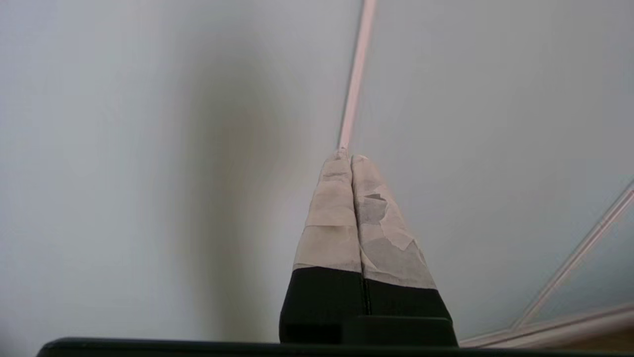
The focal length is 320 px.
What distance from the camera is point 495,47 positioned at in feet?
1.260

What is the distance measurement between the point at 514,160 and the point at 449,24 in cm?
27.0

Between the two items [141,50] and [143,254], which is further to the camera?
[143,254]

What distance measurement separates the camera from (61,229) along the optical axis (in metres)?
0.339

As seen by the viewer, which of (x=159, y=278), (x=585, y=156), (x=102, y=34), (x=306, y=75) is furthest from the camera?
(x=585, y=156)

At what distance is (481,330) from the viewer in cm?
87.9

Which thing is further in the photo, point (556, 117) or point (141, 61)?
point (556, 117)

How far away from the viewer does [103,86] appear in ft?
0.895

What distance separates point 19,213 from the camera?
12.45 inches

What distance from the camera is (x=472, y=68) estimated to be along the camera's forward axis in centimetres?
39.3

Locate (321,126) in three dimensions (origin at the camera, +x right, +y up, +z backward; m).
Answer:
(0.002, 0.062, -0.365)

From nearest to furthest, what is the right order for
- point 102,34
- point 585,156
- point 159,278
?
point 102,34 < point 159,278 < point 585,156

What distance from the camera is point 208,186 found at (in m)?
0.362

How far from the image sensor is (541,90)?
0.442 meters

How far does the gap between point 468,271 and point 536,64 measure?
1.429ft

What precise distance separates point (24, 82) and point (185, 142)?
0.130 meters

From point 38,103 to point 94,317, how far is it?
0.307 metres

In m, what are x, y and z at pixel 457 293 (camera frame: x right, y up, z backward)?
(0.310, -0.254, -0.713)

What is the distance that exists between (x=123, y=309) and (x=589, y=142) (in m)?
0.776

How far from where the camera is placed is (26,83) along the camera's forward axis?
0.839 feet

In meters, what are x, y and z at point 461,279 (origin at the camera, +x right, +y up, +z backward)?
(0.305, -0.211, -0.681)

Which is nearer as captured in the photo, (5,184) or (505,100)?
(5,184)

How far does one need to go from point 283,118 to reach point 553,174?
1.651ft
